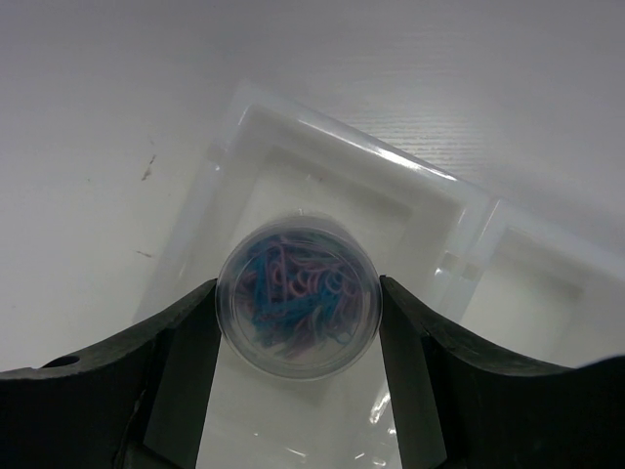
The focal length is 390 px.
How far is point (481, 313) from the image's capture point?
0.801 ft

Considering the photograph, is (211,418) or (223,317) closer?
(223,317)

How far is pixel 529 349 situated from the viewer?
0.24 m

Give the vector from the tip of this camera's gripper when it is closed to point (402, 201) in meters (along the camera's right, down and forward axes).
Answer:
(0.060, -0.041, 0.090)

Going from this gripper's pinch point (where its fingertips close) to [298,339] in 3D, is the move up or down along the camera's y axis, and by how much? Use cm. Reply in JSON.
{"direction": "down", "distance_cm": 2.0}

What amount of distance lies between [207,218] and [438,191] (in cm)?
14.6

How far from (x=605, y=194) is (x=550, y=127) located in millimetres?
56

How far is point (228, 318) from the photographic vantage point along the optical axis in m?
0.14

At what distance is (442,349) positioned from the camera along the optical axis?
0.263ft

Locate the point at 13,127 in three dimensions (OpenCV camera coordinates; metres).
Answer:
(-0.189, -0.069, 0.239)

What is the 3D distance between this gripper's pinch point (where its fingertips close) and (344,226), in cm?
9.7

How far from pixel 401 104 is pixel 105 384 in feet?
0.74

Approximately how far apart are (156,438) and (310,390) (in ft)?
0.57

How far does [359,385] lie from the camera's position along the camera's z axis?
24.7 centimetres

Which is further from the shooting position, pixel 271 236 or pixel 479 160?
pixel 479 160

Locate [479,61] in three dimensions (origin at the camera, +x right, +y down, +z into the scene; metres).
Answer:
(0.103, -0.110, 0.239)

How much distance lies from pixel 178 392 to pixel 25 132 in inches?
9.00

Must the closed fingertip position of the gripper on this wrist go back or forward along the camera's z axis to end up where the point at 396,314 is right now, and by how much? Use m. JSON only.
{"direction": "back", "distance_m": 0.033}

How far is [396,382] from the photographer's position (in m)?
0.12

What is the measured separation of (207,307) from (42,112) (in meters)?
0.20

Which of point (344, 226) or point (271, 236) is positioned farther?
point (344, 226)

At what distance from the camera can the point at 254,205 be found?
24.0 cm

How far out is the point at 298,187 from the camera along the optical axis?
23.8 centimetres

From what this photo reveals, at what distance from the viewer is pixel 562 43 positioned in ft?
0.79

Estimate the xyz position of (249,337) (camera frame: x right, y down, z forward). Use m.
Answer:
(-0.025, 0.038, 0.146)
